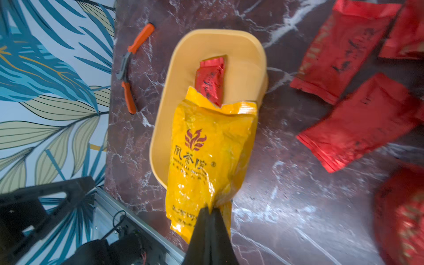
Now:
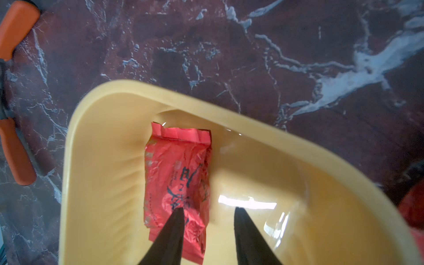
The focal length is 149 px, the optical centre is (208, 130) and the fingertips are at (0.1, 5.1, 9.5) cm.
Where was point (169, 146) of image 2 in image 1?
[205, 68]
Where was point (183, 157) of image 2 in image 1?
[211, 70]
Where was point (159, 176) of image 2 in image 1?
[200, 79]
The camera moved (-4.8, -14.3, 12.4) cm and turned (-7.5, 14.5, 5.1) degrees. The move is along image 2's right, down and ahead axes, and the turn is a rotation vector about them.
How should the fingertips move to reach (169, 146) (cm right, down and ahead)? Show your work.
Same point in image 1: (205, 68)
Lens distortion: small, but non-square pixels can throw off triangulation
Depth ≈ 11.4 cm
Right of the camera = (x - centre x) × depth / focal length = (169 - 208) × 11.4 / 149 = -3.0 cm
Down from the camera = (y - centre y) × depth / focal length = (146 - 130) × 11.4 / 149 = 1.2 cm
Offset = (right, down, depth) - fingertips = (-3.0, 1.2, 11.4) - (0.1, 5.1, 9.5) = (-3.1, -3.9, 1.9) cm
If I closed now, would that point be between the fingertips? no
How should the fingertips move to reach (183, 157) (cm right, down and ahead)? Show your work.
Same point in image 1: (211, 70)
Lens distortion: small, but non-square pixels can throw off triangulation
Depth ≈ 10.8 cm
Right of the camera ≈ -1.8 cm
Down from the camera ≈ 1.8 cm
Offset = (right, down, depth) - fingertips = (-1.8, 1.8, 10.8) - (0.1, 5.1, 9.5) = (-1.9, -3.3, 1.3) cm
If I closed now, would that point be between the fingertips? no
